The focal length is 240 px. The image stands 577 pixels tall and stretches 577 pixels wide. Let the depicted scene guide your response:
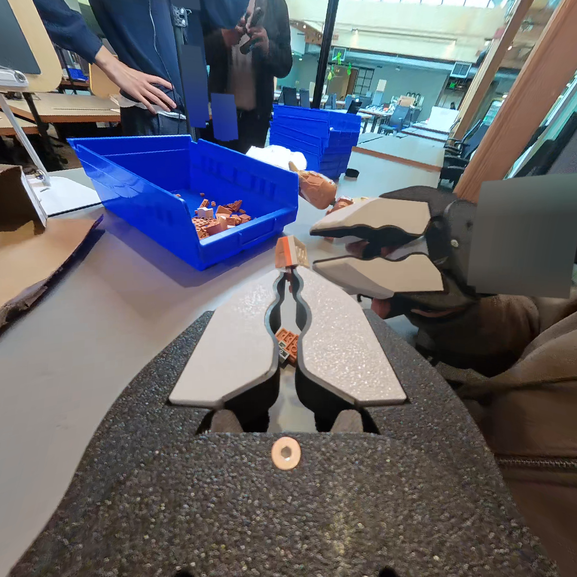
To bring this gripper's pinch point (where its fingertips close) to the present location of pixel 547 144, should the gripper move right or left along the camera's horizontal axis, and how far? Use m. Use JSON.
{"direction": "right", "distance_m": 1.279}

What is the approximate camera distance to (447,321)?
0.253 meters

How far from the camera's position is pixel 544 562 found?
1.57 inches

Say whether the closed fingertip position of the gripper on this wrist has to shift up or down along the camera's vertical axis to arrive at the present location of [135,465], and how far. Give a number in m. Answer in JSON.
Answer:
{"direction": "down", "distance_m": 0.047}

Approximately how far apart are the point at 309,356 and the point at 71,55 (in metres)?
4.346

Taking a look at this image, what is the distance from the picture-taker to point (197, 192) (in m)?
0.530

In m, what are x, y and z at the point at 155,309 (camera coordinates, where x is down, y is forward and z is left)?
(0.023, 0.270, 0.148)

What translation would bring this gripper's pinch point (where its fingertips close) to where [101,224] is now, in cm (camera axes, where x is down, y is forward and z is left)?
(-9.1, 23.8, 29.5)

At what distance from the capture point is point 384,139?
2220 millimetres

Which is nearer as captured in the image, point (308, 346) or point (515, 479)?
point (308, 346)

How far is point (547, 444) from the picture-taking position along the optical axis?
0.531 ft

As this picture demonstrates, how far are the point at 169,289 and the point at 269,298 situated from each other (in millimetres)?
237

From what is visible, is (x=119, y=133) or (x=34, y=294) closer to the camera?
(x=34, y=294)

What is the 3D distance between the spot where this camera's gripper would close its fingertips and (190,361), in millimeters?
82

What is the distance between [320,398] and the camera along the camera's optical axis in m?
0.069

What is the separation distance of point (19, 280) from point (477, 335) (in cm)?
50.8

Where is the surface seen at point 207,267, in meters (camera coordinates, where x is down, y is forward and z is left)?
(-0.030, 0.335, 0.112)

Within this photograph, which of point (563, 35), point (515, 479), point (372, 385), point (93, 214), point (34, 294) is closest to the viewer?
point (372, 385)

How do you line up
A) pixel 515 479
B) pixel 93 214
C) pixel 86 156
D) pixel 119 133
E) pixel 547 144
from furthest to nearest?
pixel 119 133 → pixel 547 144 → pixel 93 214 → pixel 86 156 → pixel 515 479

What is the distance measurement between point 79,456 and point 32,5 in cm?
64.3

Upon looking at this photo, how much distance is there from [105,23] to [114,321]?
1.016 meters

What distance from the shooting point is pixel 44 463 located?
0.518ft

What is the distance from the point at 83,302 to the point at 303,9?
23.921 feet

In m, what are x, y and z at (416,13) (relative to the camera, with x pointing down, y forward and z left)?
(-4.921, 4.325, -2.295)

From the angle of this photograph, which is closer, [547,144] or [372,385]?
[372,385]

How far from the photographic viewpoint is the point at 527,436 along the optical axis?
173mm

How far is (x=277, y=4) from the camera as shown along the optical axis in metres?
0.925
